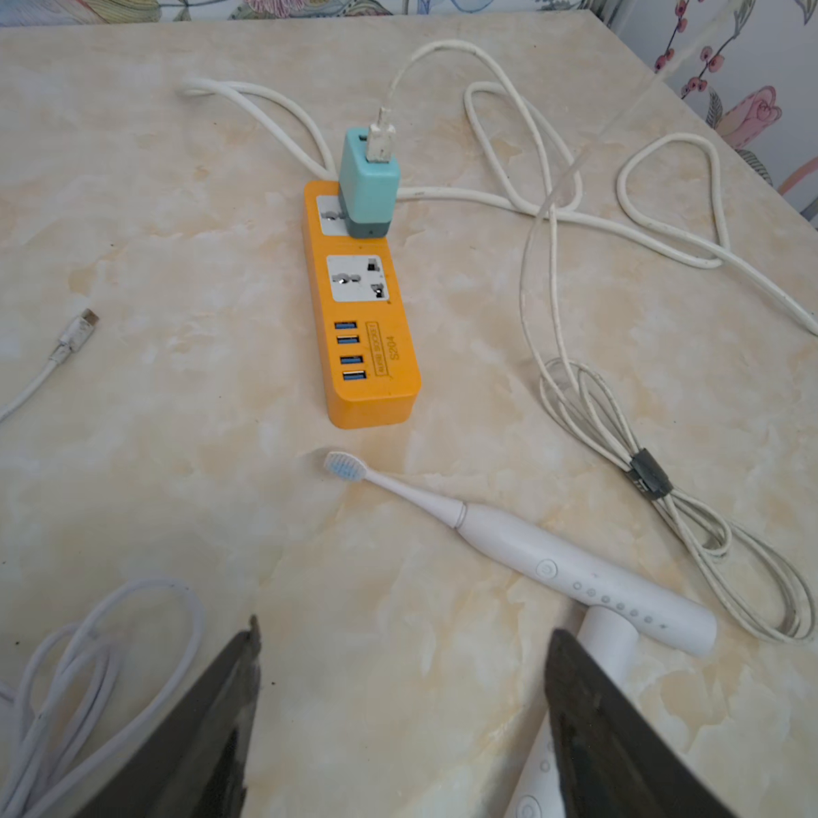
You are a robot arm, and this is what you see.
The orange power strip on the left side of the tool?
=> yep
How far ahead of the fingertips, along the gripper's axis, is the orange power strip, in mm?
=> around 183 mm
